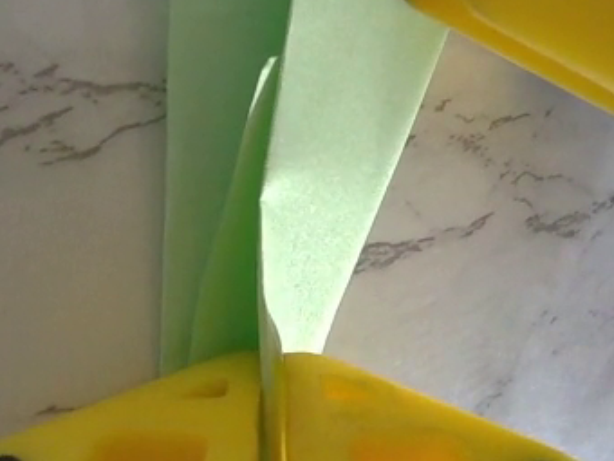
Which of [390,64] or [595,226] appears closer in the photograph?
[390,64]

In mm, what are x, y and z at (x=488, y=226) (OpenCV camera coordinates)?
(30, -1, 119)

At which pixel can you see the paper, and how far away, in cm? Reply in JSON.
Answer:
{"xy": [325, 100], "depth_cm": 8.9}

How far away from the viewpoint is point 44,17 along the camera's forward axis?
0.227ft

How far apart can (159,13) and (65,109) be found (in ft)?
0.050

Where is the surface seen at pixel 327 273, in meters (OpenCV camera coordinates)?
(0.003, 0.006, 0.098)

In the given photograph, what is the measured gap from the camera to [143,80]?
0.077 meters

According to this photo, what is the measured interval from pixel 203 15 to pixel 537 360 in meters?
0.092

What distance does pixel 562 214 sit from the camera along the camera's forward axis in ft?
0.430

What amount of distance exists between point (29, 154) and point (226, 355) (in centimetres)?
3.5

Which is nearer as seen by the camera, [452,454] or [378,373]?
[452,454]

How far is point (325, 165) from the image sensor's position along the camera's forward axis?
9.2 cm

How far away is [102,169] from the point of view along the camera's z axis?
0.252 ft

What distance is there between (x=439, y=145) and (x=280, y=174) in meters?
0.031

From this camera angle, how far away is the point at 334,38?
87 millimetres

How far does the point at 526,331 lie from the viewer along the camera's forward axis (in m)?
0.132

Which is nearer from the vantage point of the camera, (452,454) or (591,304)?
(452,454)

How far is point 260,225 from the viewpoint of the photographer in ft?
0.289
